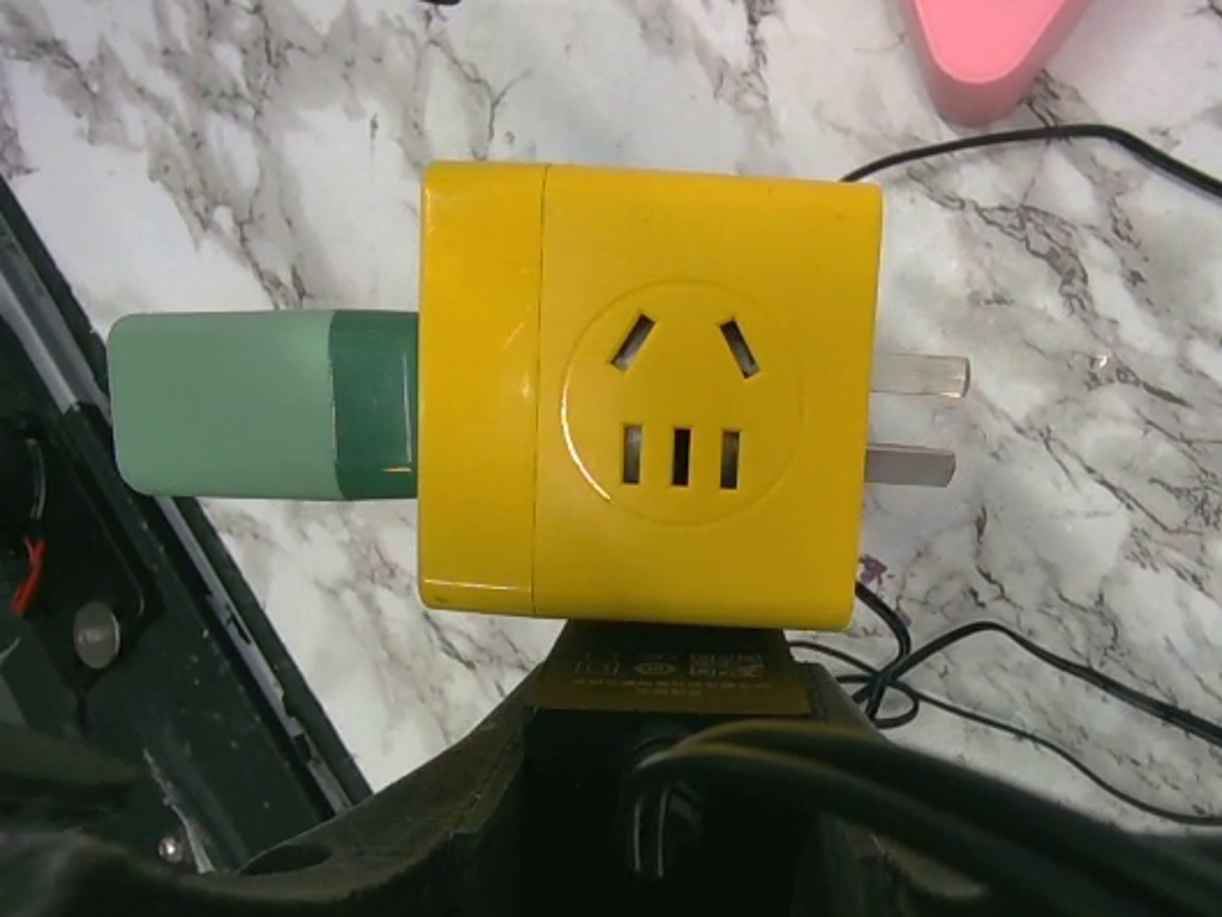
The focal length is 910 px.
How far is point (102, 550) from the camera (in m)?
0.400
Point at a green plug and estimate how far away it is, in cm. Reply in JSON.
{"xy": [292, 405], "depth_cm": 12.2}
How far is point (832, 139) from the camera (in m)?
0.275
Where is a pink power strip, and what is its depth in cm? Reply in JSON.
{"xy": [985, 47], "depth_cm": 22.7}
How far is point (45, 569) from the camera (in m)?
0.417
